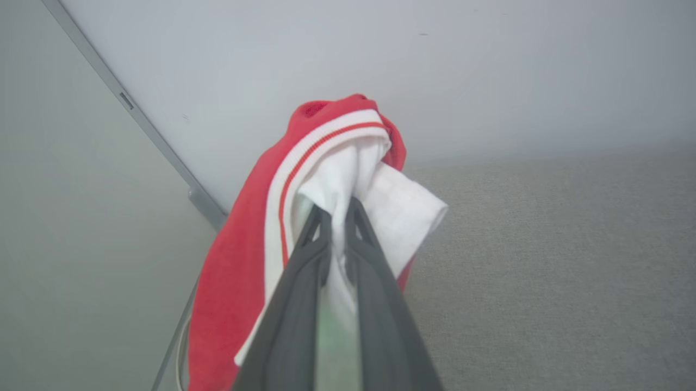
1. Could you estimate how far point 178,33 is from the camera? Give it in millimetres. Use a full sentence.
The camera is separated from point 178,33 by 467 millimetres.
2. Tell me how far it is between point 472,183 and point 163,365. Give it in millimetres. Use a full sentence.
Going straight from point 472,183 to point 163,365 covers 777 millimetres.
3. Could you estimate how far point 455,370 is from the camera? Give it in millimetres. Use a full sentence.
Measured from the camera, point 455,370 is 234 millimetres away.
